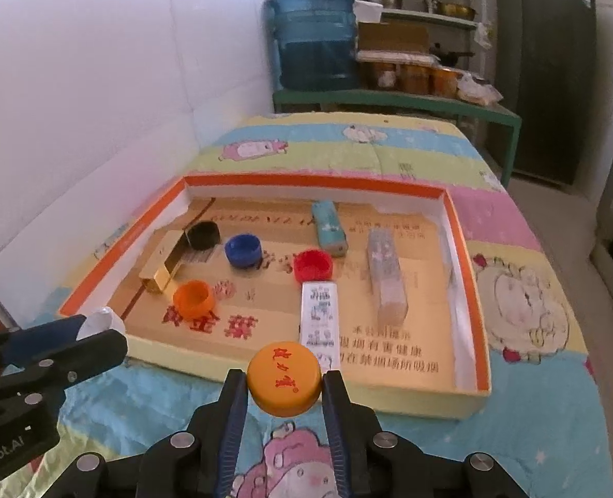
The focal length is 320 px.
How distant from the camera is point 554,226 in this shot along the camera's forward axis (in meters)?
1.273

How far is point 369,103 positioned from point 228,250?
832 mm

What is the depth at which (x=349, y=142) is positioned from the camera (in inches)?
20.27

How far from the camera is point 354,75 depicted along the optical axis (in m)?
0.930

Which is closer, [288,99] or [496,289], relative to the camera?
[496,289]

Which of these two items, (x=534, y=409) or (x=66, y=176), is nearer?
(x=534, y=409)

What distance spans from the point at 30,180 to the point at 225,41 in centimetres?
55.0

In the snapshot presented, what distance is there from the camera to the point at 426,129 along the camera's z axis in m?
0.602

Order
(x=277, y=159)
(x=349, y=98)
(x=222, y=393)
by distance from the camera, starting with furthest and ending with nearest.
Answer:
(x=349, y=98) → (x=277, y=159) → (x=222, y=393)

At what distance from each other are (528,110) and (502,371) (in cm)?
198.7

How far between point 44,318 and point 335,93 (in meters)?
0.941

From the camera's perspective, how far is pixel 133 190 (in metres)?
0.389

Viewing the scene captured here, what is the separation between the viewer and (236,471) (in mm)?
134

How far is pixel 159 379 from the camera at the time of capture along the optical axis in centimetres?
17.8

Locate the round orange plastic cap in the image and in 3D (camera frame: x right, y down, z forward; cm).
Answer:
(284, 378), at (-0.8, 4.8, 11.1)

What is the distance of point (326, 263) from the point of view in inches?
9.56

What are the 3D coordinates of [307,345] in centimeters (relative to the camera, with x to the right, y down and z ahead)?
(0.1, 5.7, 18.5)

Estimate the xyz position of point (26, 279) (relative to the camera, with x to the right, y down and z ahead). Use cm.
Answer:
(-27.8, 1.8, 22.7)
